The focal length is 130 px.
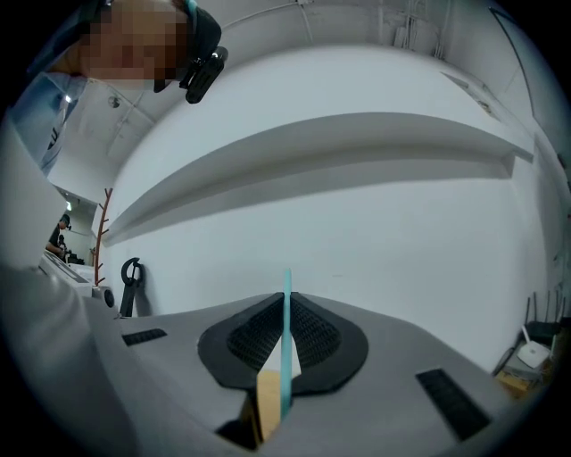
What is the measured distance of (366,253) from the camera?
1.211 ft

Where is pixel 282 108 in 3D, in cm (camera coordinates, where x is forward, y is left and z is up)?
(38.0, 1.6, 41.1)

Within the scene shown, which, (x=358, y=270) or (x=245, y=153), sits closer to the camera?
(x=358, y=270)

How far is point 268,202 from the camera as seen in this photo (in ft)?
1.614

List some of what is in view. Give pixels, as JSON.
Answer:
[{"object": "straw", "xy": [286, 357]}]

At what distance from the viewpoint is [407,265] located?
1.064ft

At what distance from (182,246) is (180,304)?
283 mm

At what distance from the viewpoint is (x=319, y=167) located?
0.476m

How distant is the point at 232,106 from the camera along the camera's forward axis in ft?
1.609

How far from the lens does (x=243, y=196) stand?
0.529 metres

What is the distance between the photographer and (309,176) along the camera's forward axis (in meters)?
0.478

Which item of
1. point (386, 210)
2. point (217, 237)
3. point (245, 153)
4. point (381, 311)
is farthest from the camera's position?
point (217, 237)

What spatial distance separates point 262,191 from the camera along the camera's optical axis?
0.510 m

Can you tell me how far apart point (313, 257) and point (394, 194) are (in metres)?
0.356

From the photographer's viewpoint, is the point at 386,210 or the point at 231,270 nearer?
the point at 386,210

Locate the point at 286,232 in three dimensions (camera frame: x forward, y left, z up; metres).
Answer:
(0.447, 0.000, -0.020)

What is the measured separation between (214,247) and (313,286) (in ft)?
1.333

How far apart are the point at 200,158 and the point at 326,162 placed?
18.79 inches
